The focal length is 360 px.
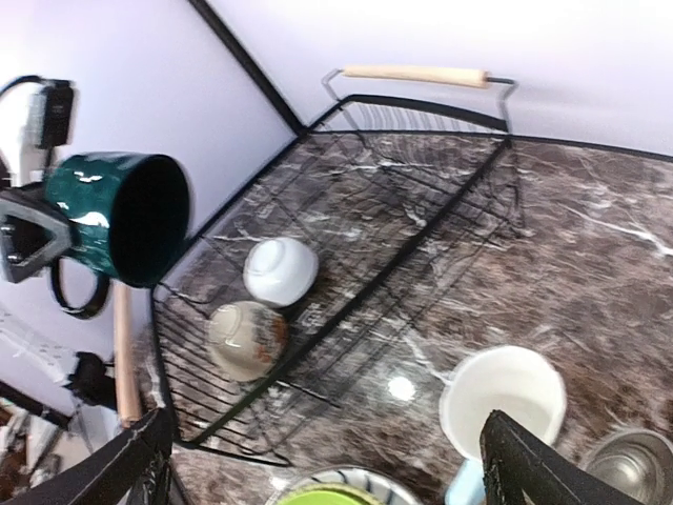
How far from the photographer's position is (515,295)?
0.35m

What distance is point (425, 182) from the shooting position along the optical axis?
1.778ft

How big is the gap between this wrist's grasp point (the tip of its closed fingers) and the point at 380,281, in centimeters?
18.7

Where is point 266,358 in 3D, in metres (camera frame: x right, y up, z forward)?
(-0.075, -0.131, 0.434)

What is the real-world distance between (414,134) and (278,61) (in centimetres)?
38.8

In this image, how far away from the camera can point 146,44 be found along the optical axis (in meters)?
0.66

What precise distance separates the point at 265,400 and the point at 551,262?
0.39 metres

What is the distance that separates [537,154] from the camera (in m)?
0.45

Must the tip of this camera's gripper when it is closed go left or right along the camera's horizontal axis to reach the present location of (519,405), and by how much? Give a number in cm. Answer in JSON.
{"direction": "right", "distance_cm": 12.5}

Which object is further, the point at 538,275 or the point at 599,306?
the point at 538,275

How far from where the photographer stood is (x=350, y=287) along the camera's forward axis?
494 millimetres

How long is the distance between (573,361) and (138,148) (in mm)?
868

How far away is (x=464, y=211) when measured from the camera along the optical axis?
46.3cm

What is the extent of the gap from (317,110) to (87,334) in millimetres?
794

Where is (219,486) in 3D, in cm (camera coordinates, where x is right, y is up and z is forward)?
(-14.2, -30.6, 39.2)

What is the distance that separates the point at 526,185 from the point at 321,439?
1.348ft

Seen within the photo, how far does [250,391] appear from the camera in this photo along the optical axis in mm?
264

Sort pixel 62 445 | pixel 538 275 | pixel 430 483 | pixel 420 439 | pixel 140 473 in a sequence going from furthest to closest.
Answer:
pixel 62 445, pixel 538 275, pixel 420 439, pixel 430 483, pixel 140 473

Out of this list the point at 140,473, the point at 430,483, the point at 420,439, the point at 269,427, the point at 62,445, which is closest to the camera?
the point at 140,473

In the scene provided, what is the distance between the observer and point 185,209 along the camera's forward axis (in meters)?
0.24

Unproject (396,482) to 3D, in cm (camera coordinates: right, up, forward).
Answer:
(6.2, -20.1, 27.0)

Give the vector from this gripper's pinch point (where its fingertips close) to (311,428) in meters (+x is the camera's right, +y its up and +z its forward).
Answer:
(-0.018, -0.152, 0.293)

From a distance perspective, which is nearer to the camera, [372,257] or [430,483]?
[430,483]

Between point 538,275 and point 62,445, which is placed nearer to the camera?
point 538,275

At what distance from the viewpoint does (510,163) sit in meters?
0.47

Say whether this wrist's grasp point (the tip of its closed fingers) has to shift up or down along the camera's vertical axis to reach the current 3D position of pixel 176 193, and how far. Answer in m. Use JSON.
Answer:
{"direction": "up", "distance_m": 0.095}

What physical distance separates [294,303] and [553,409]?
0.40 metres
